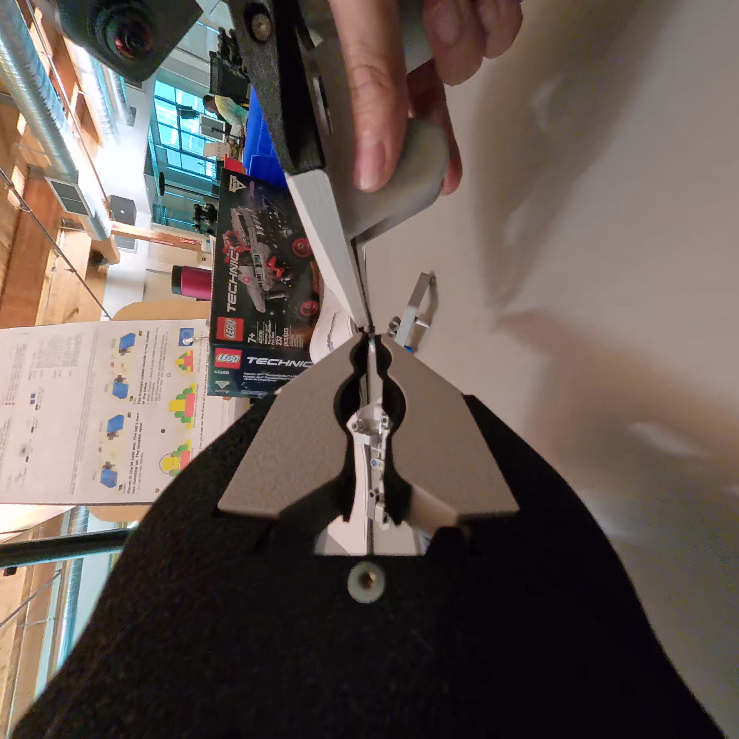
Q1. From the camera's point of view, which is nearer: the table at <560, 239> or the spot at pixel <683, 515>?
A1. The spot at pixel <683, 515> is closest.

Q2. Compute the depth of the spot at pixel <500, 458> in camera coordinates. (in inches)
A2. It's about 3.0 inches away.

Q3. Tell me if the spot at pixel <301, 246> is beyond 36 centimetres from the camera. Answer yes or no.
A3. Yes

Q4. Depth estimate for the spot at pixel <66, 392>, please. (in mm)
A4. Maybe 493 millimetres.

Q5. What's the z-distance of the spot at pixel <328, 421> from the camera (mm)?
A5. Looks like 87 millimetres.

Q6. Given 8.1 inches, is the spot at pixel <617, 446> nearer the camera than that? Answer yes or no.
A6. Yes

